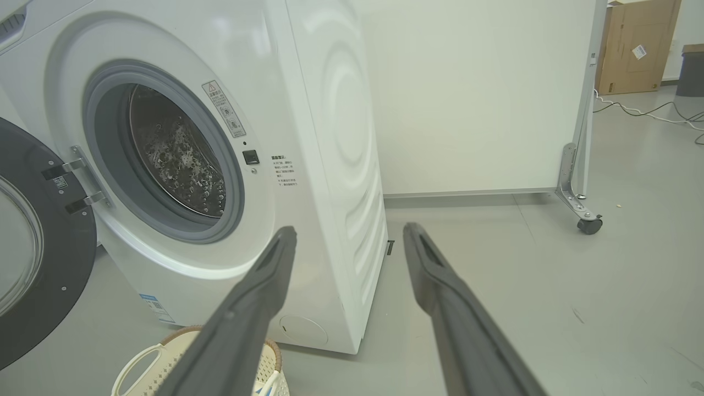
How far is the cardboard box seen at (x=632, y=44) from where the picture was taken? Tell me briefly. Maybe 168.3 cm.
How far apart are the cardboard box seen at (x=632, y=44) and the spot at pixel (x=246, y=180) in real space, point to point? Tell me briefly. It comes to 258.5 cm.
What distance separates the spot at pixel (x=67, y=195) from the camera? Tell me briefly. Depth: 50.2 cm.
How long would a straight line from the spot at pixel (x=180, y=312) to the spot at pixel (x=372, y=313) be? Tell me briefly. 49.9 cm or so.
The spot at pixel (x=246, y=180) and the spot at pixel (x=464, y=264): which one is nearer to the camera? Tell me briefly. The spot at pixel (x=246, y=180) is nearer.
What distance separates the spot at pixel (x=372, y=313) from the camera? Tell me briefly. That's 70.3 cm.
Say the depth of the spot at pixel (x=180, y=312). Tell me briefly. Looks like 68.7 cm.
